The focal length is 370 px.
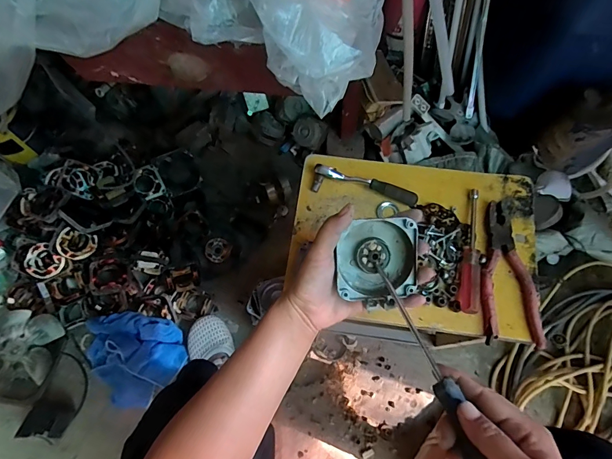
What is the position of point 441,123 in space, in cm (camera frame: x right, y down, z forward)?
(37.6, -29.3, 103.2)

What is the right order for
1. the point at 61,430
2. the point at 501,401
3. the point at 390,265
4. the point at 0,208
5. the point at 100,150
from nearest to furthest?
the point at 501,401
the point at 390,265
the point at 0,208
the point at 61,430
the point at 100,150

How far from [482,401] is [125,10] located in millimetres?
457

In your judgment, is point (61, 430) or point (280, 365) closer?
point (280, 365)

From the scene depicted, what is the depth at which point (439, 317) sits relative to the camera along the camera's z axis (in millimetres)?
488

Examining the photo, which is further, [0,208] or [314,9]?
[0,208]

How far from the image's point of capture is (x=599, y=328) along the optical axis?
0.870 m

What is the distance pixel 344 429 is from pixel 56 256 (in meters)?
0.742

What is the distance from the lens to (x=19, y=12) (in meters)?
0.355

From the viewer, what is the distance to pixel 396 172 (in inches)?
21.63

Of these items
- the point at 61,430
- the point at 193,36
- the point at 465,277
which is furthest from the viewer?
the point at 61,430

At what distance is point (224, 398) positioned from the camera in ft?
1.170

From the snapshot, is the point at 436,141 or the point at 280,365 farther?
the point at 436,141

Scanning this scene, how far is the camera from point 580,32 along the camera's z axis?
2.433ft

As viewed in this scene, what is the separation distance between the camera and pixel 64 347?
889mm

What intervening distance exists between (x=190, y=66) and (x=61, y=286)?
0.695 metres

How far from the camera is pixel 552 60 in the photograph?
799 mm

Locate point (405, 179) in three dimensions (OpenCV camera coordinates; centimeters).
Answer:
(14.5, -7.3, 54.6)

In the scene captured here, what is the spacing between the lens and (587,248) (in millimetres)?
873

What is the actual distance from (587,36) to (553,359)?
68.6 centimetres

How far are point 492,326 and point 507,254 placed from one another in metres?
0.102

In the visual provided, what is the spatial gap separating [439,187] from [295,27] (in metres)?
0.320

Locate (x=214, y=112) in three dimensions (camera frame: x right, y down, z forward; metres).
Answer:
(-0.249, -0.321, 1.027)
